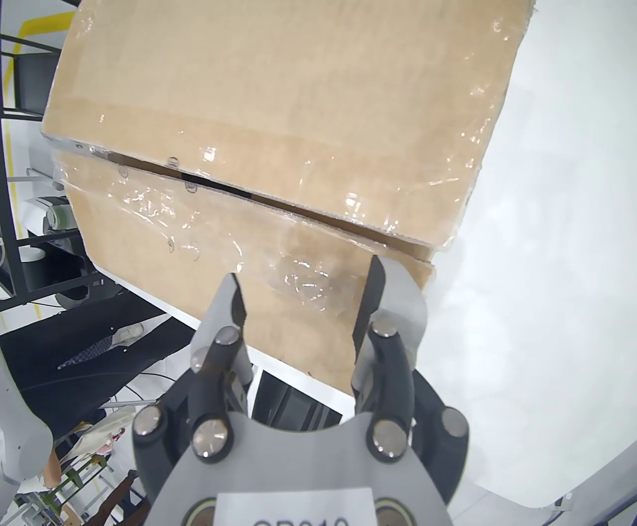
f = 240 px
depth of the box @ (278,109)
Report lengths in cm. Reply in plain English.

The z-distance from the camera to the box @ (278,109) is 11.9 cm.

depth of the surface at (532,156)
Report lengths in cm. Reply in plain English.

The z-distance from the camera to the surface at (532,156) is 21.5 cm.

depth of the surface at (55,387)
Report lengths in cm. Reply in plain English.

The z-distance from the camera to the surface at (55,387) is 55.0 cm.

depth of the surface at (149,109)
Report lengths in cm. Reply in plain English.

The z-distance from the camera to the surface at (149,109) is 14.3 cm.

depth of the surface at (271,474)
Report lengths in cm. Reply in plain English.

The z-distance from the camera to the surface at (271,474) is 5.1 cm.

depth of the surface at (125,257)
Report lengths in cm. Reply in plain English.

The z-distance from the camera to the surface at (125,257) is 21.9 cm.

